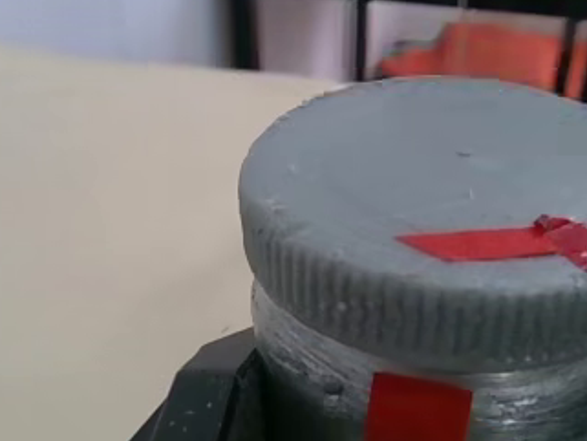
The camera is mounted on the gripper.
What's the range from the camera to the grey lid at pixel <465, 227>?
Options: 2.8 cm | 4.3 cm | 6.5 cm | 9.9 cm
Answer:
6.5 cm
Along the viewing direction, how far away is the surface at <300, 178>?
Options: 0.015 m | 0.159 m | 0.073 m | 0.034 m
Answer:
0.073 m
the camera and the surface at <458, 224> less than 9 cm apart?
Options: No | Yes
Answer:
Yes
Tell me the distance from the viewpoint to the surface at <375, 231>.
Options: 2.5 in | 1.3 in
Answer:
2.5 in
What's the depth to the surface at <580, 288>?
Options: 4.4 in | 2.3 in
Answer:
2.3 in
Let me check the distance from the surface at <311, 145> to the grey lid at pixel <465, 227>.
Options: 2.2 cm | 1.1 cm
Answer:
2.2 cm
